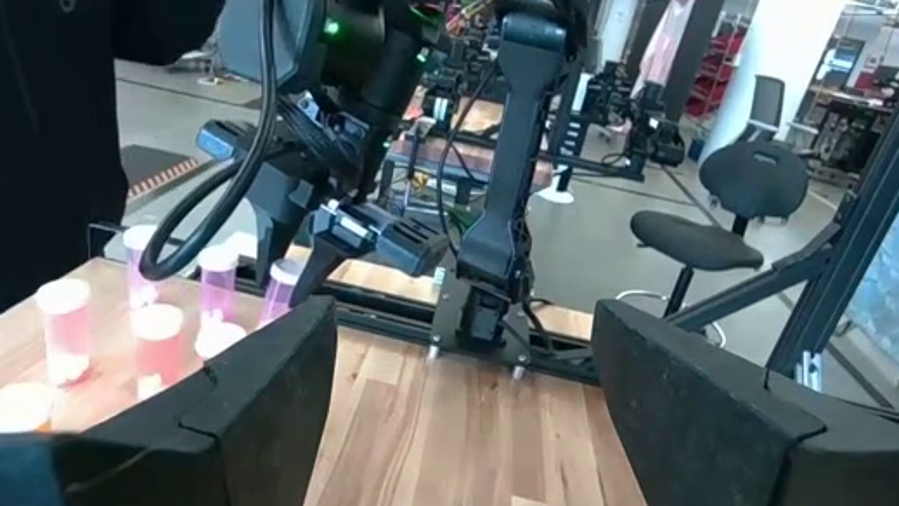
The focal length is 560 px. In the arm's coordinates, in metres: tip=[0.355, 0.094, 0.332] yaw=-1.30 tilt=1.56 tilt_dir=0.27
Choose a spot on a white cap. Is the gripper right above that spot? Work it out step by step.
White cap: at (64, 293)
Spot straight below the gripper: below the image
Offset right in the image ≈ -0.205 m
Offset up in the image ≈ 0.198 m
Image right, in the arm's axes = (cos(yaw), sin(yaw)) = (cos(-1.30), sin(-1.30)) = (0.267, -0.964)
Image up, in the arm's axes = (-sin(yaw), cos(yaw)) = (0.964, 0.267)
Move = offset right · image right + offset up · image up = -0.205 · (0.267, -0.964) + 0.198 · (0.964, 0.267) = (0.136, 0.250) m
New position = tip + move = (0.355, 0.094) + (0.136, 0.250) = (0.491, 0.344) m
Length of the move = √(0.136² + 0.250²) = 0.285 m
Lined up (within 0.02 m)? 0.285 ≥ 0.02, so no
